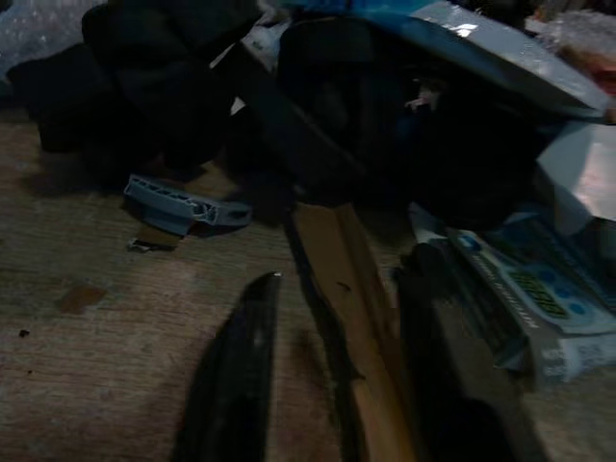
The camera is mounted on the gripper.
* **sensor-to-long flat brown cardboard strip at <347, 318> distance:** 6 inches
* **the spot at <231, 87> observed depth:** 7 inches
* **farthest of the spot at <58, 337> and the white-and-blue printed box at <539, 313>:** the white-and-blue printed box at <539, 313>
